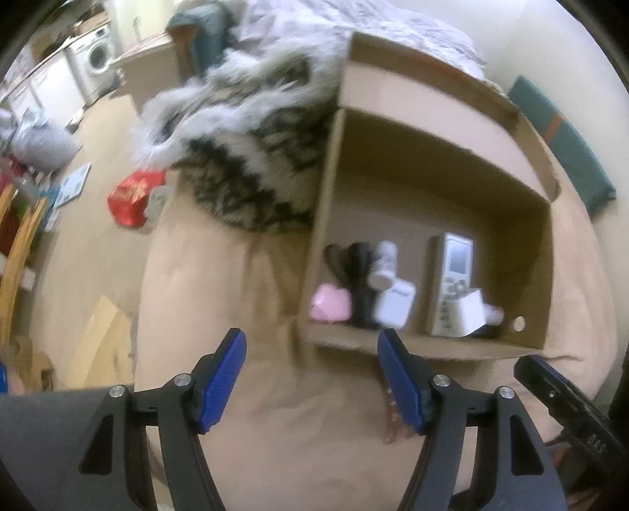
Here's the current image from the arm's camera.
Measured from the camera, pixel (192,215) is 27.5 centimeters away.
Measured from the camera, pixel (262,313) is 23.8 centimeters away.
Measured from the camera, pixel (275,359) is 22.3 centimeters away.
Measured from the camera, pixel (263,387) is 21.0 centimeters away.
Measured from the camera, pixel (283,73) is 21.1 centimeters away.
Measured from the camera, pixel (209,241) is 26.2 centimeters away.
